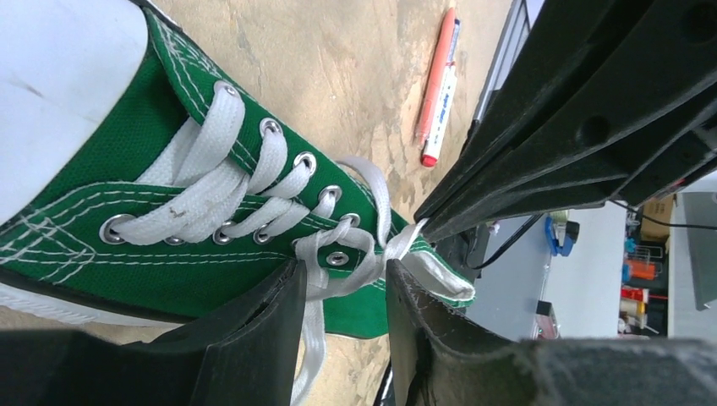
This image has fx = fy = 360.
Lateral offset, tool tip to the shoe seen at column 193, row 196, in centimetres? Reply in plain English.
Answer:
The side-to-side move that centers the gripper on the shoe seen at column 193, row 196 is 4.1 centimetres to the left.
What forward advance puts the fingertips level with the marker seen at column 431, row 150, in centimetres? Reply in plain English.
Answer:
The forward distance from the fingertips along the tool axis to the marker seen at column 431, row 150 is 16.2 centimetres.
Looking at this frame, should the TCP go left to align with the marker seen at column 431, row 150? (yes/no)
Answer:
no
